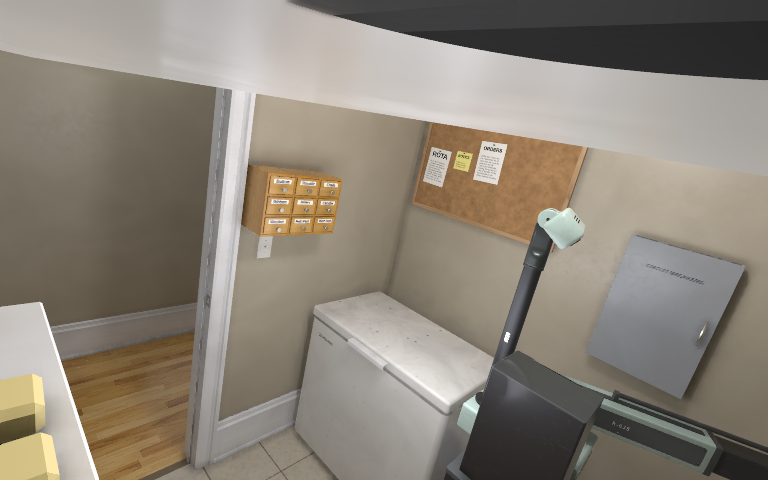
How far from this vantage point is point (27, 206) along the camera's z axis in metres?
2.084

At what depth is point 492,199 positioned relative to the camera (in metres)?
2.020

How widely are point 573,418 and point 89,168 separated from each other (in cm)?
269.3

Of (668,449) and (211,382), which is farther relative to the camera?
(211,382)

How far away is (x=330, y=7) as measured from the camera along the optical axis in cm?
8.3

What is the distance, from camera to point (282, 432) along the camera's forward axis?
2.241 meters

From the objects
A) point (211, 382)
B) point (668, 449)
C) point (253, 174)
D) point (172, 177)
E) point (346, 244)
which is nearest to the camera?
point (668, 449)

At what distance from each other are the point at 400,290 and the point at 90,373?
2021 mm

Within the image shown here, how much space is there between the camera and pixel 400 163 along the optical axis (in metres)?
2.266

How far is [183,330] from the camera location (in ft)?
9.724

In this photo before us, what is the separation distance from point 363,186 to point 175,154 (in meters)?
1.377

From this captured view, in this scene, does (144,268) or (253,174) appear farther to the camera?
(144,268)

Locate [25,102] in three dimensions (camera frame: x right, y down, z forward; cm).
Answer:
(-185.0, -71.0, 194.7)

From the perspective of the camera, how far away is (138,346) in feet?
8.883

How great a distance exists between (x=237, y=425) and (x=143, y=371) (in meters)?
0.946

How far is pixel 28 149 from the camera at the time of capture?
2012 mm

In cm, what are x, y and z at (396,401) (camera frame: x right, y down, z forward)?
(5.5, 71.2, 166.4)

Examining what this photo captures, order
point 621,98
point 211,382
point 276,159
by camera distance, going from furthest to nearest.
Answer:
point 211,382, point 276,159, point 621,98

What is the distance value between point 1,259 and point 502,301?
9.034ft

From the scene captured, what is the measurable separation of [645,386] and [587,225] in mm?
724

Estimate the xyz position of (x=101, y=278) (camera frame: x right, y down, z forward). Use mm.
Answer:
(-1839, 251, 2455)

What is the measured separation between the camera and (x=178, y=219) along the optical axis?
267.9cm

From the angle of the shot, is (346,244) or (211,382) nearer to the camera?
(211,382)
